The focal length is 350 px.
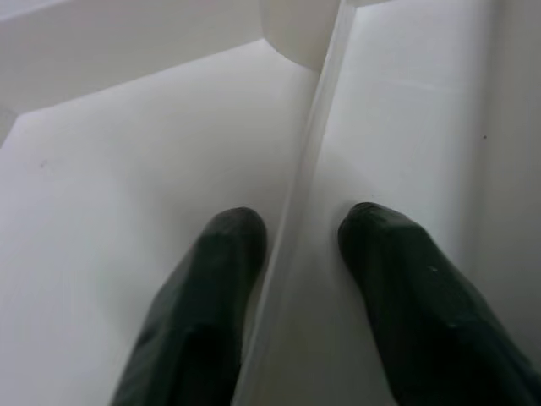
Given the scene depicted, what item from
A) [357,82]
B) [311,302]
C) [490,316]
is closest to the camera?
[490,316]

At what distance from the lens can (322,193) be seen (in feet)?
0.365

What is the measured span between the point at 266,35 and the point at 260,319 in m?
0.126

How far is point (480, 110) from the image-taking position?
0.119 m

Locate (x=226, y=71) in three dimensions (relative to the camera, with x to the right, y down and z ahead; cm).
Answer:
(-2.1, -6.0, 15.9)

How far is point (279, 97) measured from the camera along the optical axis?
5.61 inches

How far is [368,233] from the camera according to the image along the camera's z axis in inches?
3.19

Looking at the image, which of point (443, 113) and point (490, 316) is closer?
point (490, 316)

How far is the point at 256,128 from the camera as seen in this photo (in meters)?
0.137

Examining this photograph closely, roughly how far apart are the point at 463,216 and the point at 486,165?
0.021 m

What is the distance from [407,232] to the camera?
2.83 inches

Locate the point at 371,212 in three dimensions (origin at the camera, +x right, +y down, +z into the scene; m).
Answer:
(0.025, 0.003, 0.086)

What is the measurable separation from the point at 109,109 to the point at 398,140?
0.439 feet

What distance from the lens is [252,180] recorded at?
123 millimetres

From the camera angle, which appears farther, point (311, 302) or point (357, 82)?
point (357, 82)

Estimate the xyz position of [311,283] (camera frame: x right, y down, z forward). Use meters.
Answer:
(0.011, 0.023, 0.096)

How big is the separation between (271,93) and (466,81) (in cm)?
7.3

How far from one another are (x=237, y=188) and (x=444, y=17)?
0.338 feet

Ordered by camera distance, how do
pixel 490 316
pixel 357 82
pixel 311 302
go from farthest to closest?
pixel 357 82 > pixel 311 302 > pixel 490 316

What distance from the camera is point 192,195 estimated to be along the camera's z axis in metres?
0.126

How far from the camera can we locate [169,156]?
14.1cm

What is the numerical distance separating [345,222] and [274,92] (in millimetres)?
73

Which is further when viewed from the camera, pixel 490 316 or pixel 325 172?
pixel 325 172
